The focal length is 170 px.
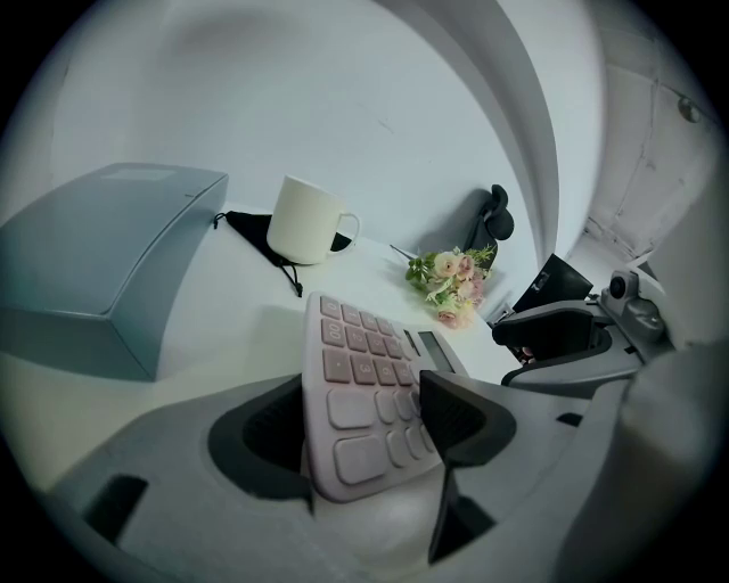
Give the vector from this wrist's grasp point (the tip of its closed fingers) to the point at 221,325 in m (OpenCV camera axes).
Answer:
(-0.119, -0.026, 0.000)

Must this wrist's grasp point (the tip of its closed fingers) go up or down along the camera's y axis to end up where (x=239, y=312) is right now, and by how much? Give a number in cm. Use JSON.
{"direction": "up", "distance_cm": 3.4}

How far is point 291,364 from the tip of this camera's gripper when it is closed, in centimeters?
6.3

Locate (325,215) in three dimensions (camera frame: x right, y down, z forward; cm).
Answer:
(-4.3, -8.3, 18.0)

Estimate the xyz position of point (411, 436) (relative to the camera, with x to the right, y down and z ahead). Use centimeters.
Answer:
(2.3, 7.1, 6.7)

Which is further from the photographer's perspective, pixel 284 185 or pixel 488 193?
pixel 488 193

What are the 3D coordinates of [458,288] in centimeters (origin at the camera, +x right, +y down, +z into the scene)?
(15.3, -0.3, 25.8)

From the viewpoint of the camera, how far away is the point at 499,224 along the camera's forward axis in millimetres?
601

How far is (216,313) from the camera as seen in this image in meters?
0.114

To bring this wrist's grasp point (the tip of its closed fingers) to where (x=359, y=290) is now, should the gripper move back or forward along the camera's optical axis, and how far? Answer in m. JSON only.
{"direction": "forward", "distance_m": 0.126}

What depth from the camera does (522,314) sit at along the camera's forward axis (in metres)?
0.139

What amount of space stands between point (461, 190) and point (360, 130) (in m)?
0.431

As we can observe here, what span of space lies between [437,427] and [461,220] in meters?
0.766

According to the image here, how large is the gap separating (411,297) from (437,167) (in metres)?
0.446

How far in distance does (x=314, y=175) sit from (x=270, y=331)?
366 millimetres

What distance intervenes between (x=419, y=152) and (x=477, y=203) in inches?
15.20

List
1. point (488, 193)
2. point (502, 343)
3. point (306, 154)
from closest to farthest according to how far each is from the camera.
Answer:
point (502, 343), point (306, 154), point (488, 193)

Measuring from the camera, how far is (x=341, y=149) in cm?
32.5

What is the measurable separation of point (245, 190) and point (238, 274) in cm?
27.0

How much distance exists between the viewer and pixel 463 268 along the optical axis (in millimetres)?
254

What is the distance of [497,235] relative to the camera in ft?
2.122

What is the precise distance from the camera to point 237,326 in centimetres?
11.7

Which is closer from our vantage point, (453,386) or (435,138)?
(453,386)

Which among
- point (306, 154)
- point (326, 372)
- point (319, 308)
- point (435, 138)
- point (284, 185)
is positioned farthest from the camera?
point (435, 138)

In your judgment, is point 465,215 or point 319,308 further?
point 465,215

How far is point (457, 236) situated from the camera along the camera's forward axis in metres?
0.683

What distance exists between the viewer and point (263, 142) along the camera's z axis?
0.836ft
